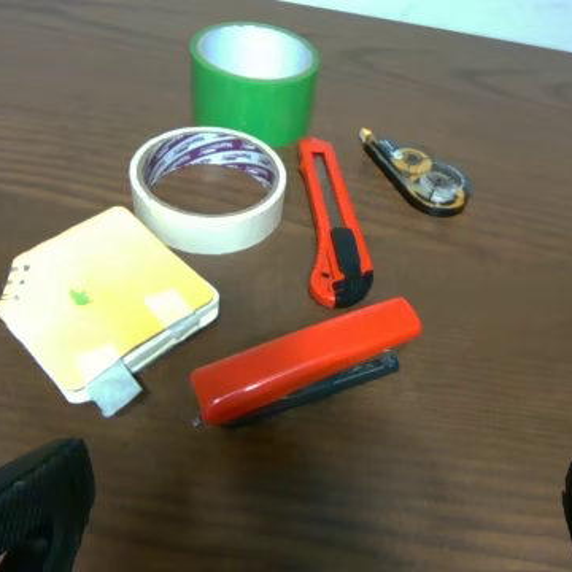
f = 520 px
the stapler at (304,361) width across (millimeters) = 32
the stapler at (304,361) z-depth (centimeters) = 23.3
